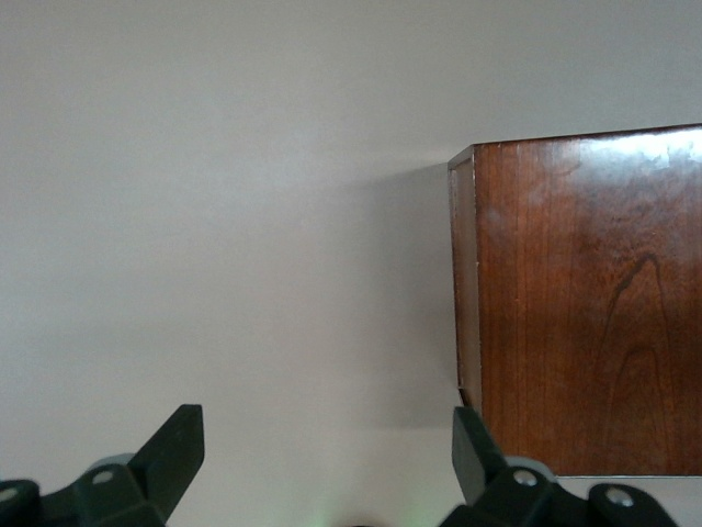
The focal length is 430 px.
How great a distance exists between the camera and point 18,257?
70.2 cm

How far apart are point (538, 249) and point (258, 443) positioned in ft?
1.799

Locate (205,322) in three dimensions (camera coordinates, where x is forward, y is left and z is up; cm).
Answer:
(68.3, 24.0, -8.7)

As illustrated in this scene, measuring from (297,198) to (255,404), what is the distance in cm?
34.3

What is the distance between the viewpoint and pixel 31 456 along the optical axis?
761 mm

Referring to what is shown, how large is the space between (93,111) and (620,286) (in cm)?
74.4

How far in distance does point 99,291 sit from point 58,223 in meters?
0.127

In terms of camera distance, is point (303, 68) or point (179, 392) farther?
point (179, 392)

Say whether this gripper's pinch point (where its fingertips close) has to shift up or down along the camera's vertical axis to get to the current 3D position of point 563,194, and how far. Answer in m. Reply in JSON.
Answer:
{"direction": "up", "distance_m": 0.131}

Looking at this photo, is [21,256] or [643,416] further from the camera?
[21,256]

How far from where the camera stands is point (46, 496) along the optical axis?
0.107 m

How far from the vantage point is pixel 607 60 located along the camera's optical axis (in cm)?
56.1

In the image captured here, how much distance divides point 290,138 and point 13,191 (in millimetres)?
467

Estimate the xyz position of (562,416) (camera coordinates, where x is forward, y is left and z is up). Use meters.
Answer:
(0.427, -0.210, -0.150)

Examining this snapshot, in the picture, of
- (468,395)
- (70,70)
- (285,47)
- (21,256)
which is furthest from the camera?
(21,256)

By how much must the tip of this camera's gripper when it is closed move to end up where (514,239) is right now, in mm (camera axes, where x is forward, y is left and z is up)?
(240, -163, 89)

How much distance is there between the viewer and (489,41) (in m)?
0.573

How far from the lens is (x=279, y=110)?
2.026 feet

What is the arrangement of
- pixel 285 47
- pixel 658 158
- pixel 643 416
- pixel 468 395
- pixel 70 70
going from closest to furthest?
pixel 658 158
pixel 643 416
pixel 468 395
pixel 285 47
pixel 70 70

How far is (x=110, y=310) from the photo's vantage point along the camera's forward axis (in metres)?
0.699

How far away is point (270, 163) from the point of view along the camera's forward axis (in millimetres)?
631

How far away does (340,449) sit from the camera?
693mm

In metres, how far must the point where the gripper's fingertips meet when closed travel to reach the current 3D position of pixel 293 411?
0.561

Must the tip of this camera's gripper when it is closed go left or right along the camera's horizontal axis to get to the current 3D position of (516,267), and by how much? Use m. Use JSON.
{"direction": "right", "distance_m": 0.166}

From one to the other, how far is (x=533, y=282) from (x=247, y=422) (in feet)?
1.700

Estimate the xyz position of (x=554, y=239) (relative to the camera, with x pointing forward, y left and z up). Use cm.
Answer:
(40.0, -18.9, 2.7)
